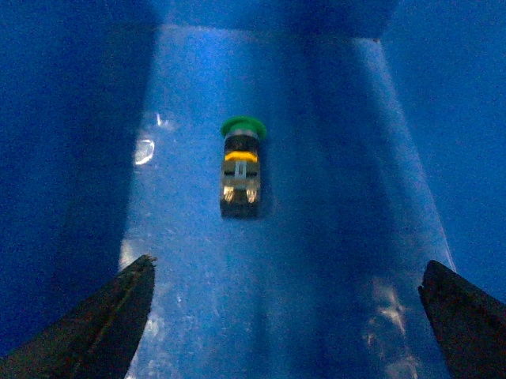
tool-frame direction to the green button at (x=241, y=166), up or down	down
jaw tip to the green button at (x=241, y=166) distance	15 cm
